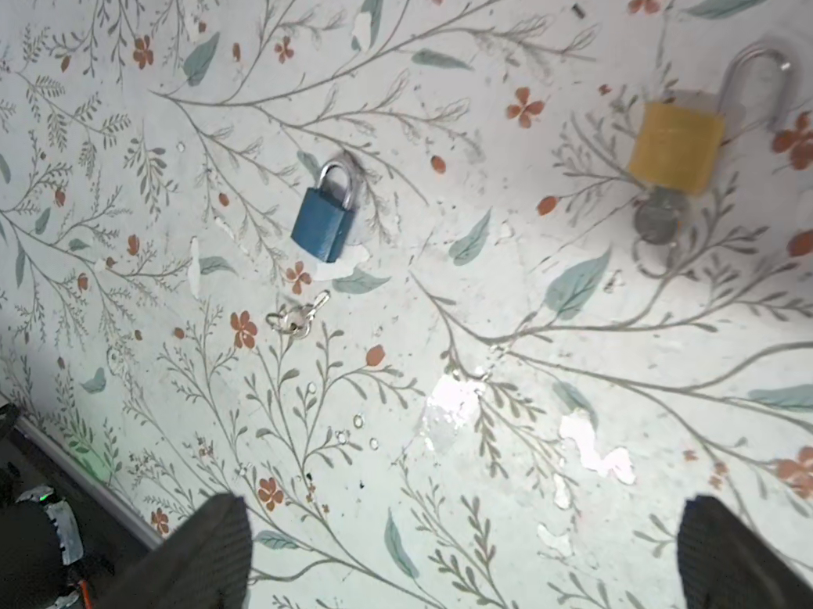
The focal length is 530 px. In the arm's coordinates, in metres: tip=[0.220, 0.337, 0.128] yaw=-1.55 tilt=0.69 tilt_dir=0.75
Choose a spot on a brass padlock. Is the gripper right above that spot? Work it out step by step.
Brass padlock: at (677, 147)
Where the gripper would land: (605, 383)
Gap right in the image ~ 0.027 m
Gap up in the image ~ 0.076 m
Image right, in the arm's axes = (cos(yaw), sin(yaw)) = (cos(-1.55), sin(-1.55)) = (0.021, -1.000)
Image up, in the arm's axes = (-sin(yaw), cos(yaw)) = (1.000, 0.021)
Move = gap right * image right + gap up * image up = 0.027 * (0.021, -1.000) + 0.076 * (1.000, 0.021) = (0.077, -0.025) m
Goal = tip + move = (0.220, 0.337) + (0.077, -0.025) = (0.297, 0.312) m
Length of the move = sqrt(0.077**2 + (-0.025)**2) = 0.081 m
Lined up (within 0.02 m)? 0.081 >= 0.02, so no
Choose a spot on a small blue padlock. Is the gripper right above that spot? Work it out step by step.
Small blue padlock: at (327, 215)
Where the gripper would land: (605, 383)
Gap right in the image ~ -0.119 m
Gap up in the image ~ 0.059 m
Image right, in the arm's axes = (cos(yaw), sin(yaw)) = (cos(-1.55), sin(-1.55)) = (0.021, -1.000)
Image up, in the arm's axes = (-sin(yaw), cos(yaw)) = (1.000, 0.021)
Move = gap right * image right + gap up * image up = -0.119 * (0.021, -1.000) + 0.059 * (1.000, 0.021) = (0.057, 0.120) m
Goal = tip + move = (0.220, 0.337) + (0.057, 0.120) = (0.277, 0.457) m
Length of the move = sqrt(0.057**2 + 0.120**2) = 0.133 m
Lined up (within 0.02 m)? 0.133 >= 0.02, so no
